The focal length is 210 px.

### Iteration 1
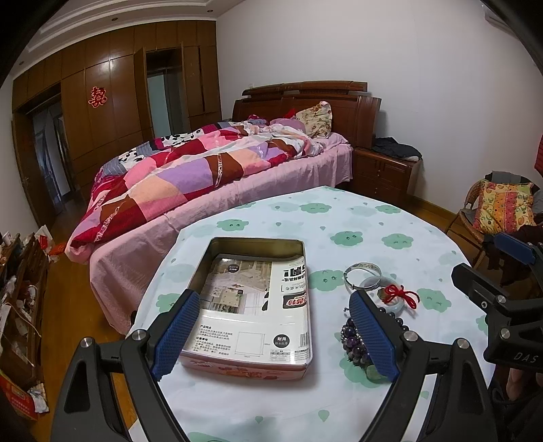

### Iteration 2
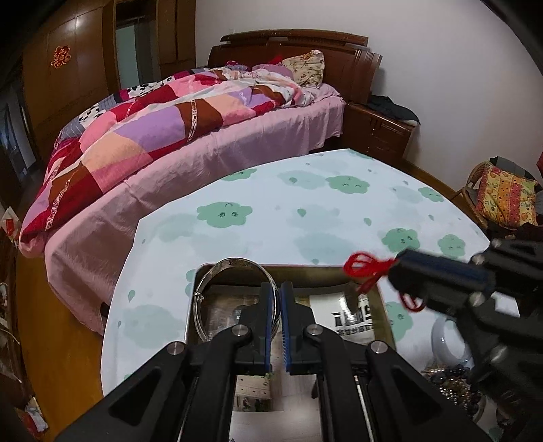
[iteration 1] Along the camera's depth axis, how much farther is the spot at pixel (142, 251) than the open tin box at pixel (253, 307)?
Roughly 45.2 cm

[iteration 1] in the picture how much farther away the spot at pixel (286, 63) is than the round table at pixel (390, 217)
Roughly 144.7 cm

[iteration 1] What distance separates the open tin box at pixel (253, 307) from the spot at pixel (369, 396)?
Roughly 18.8 cm

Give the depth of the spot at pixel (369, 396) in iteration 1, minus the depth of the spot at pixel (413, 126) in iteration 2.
-94.9 cm

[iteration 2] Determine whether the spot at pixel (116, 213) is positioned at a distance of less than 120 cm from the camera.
Yes

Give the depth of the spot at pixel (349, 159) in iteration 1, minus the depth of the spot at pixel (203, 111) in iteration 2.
85.2 cm

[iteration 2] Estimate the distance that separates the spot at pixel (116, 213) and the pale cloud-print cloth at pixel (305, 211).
Roughly 58.6 cm

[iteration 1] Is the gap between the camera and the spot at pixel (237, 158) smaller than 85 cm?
No

